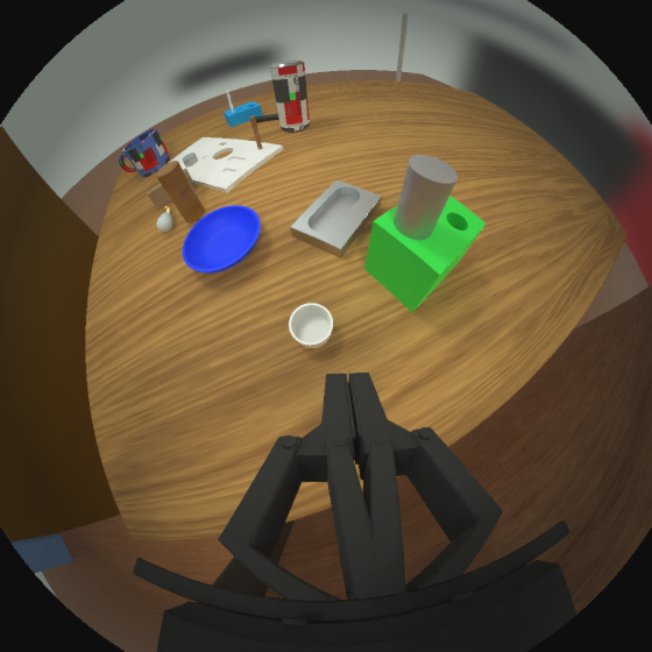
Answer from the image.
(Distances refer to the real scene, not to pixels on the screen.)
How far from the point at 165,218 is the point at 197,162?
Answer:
0.153 meters
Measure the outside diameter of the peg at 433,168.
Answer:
0.030 meters
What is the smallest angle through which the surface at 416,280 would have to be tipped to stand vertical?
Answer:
0°
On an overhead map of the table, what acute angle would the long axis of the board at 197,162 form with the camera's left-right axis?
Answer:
33°
